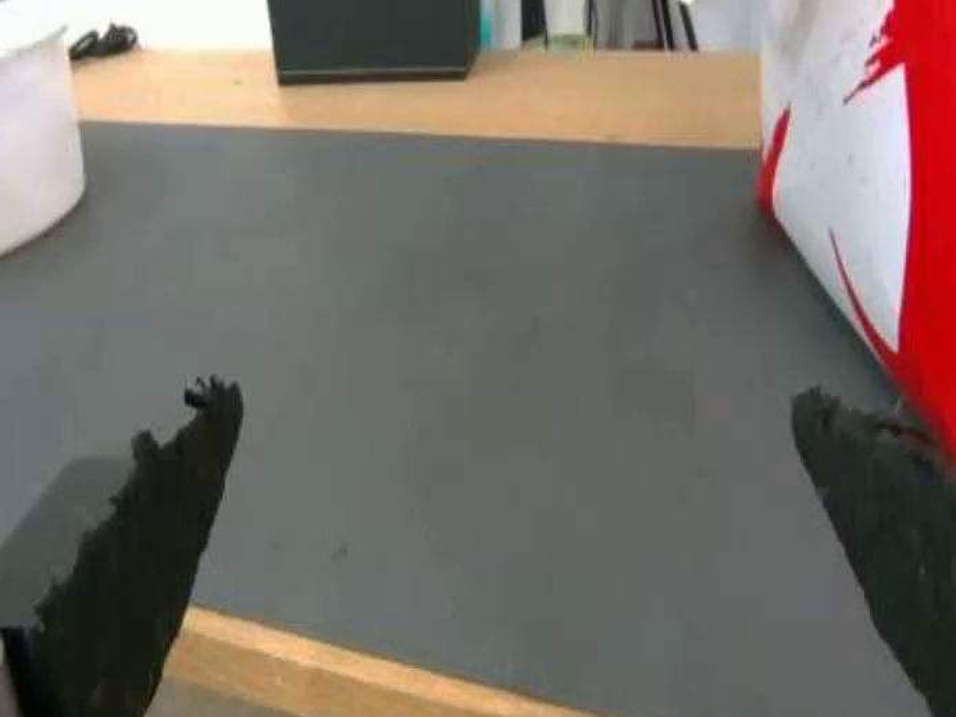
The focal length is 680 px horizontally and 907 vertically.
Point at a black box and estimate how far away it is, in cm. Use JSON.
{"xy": [364, 6], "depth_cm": 66.3}
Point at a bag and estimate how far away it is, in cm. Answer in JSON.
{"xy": [948, 43], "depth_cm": 21.4}
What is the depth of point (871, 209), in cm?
26.6
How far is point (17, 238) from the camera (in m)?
0.447
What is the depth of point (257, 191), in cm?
50.3
